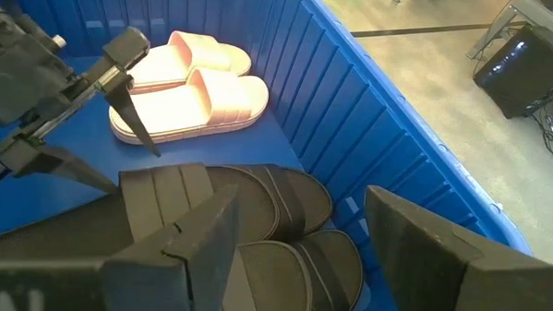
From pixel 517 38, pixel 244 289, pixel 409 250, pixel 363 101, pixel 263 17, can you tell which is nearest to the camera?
pixel 409 250

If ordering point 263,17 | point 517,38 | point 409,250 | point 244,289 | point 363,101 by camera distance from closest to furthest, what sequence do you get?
point 409,250 < point 244,289 < point 363,101 < point 263,17 < point 517,38

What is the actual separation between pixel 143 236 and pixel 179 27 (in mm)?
420

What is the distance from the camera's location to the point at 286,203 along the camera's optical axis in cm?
36.4

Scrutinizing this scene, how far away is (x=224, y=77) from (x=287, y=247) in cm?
31.9

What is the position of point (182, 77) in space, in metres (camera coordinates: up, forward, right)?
(0.132, 0.500, -0.158)

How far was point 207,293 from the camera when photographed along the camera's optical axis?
0.08 metres

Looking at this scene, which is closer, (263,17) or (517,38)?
(263,17)

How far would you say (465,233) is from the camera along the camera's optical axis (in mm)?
72

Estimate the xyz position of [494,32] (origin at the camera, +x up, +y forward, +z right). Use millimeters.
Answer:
(994, 2422, 1764)

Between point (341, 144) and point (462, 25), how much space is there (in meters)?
3.35

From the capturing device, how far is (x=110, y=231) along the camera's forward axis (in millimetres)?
282

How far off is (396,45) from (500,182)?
1275 millimetres

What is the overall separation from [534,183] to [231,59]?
2.18 metres

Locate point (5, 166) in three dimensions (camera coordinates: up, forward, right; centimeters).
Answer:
(-0.9, 22.8, -21.2)

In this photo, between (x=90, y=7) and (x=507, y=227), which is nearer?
(x=507, y=227)

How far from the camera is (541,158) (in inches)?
79.67

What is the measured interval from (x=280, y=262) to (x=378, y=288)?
0.555ft

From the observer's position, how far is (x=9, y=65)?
0.18 m

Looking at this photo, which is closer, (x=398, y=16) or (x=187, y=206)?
(x=187, y=206)

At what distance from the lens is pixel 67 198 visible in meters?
0.36

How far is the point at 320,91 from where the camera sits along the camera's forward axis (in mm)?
399

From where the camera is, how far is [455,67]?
96.21 inches
